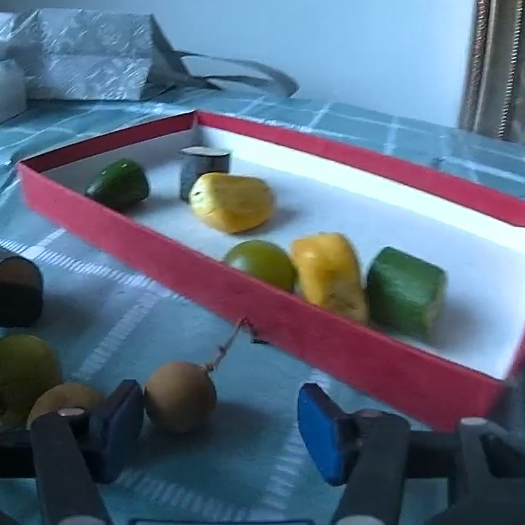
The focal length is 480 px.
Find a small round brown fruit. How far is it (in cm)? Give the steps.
Position in the image: (179, 389)
Edges: (180, 361), (180, 433)
Size in the image = 433 − 361 = 72 px
Physical size ≈ 2.5 cm
Depth = focal length × physical size / size in the image = 480 × 2.5 / 72 = 16.7 cm
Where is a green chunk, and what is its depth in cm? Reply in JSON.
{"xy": [405, 288], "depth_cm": 19.5}
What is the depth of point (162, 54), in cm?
57.9
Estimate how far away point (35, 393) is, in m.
0.141
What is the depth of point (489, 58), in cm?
55.9
